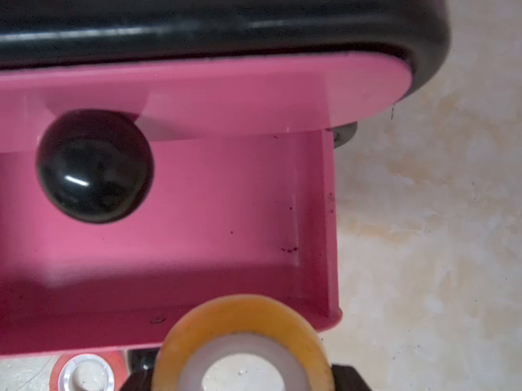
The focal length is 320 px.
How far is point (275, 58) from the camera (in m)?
0.069
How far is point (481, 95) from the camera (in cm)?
26.4
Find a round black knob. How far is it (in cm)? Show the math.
Position in the image: (96, 162)
Endpoints: (37, 166), (153, 166)
Size in the image = 153 − 37 = 116 px
Real size ≈ 3.1 cm
Depth = focal length × real size / size in the image = 320 × 3.1 / 116 = 8.6 cm
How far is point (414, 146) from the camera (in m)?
0.259
